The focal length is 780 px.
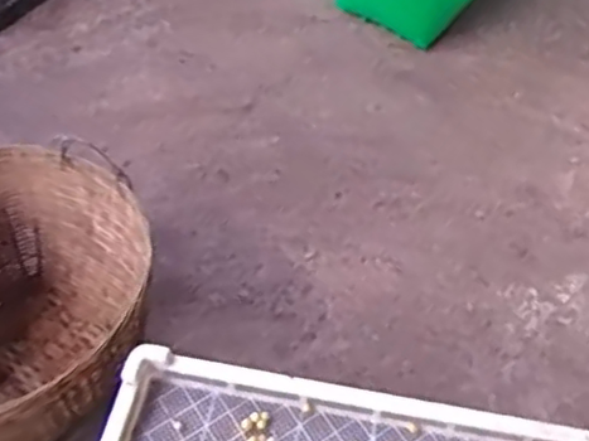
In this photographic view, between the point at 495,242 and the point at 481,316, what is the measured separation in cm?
20.6

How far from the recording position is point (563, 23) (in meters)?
2.154

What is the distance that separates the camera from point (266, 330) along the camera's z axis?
1615mm

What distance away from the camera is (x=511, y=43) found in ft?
6.920

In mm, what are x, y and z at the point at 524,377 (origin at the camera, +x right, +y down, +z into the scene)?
(453, 309, 1533)

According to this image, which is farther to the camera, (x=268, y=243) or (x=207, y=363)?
(x=268, y=243)

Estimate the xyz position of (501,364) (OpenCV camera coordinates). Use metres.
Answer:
(0.413, 0.288, 1.551)

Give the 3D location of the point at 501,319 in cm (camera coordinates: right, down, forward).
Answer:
(43.3, 20.7, 162.3)

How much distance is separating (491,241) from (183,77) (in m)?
0.874

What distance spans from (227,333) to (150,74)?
2.500ft

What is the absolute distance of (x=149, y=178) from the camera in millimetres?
1823

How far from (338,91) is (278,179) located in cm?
32.5

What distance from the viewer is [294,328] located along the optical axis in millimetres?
1614

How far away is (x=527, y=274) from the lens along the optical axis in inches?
67.37

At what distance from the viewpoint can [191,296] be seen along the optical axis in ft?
5.412

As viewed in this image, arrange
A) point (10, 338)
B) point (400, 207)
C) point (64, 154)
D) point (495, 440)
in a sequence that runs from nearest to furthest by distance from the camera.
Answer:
point (495, 440)
point (64, 154)
point (10, 338)
point (400, 207)

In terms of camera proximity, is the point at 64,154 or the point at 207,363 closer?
the point at 207,363

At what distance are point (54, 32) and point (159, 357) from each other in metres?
1.168

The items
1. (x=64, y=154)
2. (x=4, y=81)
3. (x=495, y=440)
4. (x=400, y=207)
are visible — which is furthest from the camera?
(x=4, y=81)

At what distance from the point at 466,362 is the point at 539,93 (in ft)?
2.672

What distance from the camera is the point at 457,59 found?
208.2 cm

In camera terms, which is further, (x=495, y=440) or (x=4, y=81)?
(x=4, y=81)

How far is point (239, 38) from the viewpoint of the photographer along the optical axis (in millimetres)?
2084
